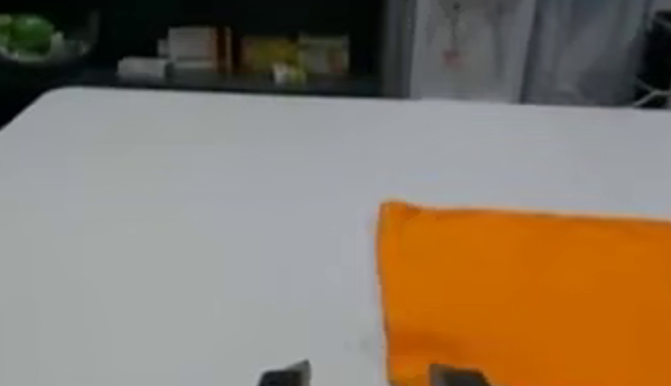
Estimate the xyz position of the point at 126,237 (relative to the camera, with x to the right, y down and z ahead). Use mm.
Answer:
(-145, 31, 461)

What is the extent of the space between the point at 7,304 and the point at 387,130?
1.244 feet

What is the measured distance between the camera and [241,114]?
678mm

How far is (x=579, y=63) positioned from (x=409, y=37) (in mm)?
675

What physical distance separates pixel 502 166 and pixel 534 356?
0.258 metres

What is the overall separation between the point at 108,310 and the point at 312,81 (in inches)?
60.13

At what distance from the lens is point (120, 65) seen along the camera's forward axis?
1872 millimetres

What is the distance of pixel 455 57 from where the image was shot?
171.5cm

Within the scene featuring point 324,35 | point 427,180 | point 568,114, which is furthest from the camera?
point 324,35

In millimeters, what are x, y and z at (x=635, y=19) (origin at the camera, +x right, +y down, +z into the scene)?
(918, -529, 2027)

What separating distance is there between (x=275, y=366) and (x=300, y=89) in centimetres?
150.4

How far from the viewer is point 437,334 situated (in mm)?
370

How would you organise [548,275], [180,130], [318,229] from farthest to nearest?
1. [180,130]
2. [318,229]
3. [548,275]

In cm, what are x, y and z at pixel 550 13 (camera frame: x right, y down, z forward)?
(61.4, -51.0, 189.9)

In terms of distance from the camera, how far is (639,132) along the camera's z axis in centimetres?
67.1

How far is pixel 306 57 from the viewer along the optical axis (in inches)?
76.11

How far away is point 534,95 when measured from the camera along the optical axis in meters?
1.993

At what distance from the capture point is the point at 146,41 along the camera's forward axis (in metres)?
2.023

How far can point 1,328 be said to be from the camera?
369 millimetres

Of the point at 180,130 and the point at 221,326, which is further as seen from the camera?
the point at 180,130

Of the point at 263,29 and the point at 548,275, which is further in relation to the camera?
the point at 263,29

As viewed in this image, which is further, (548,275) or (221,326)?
(548,275)

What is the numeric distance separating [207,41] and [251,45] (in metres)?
0.127
